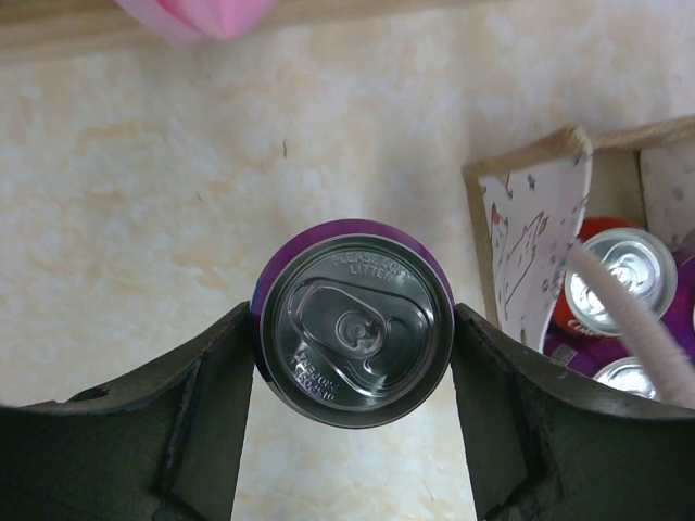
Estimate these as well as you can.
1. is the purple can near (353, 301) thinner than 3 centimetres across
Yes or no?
No
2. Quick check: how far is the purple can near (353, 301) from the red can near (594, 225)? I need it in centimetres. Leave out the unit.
15.8
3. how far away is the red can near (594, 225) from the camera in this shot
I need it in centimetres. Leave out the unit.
21.7
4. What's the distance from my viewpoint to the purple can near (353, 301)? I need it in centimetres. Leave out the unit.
12.3
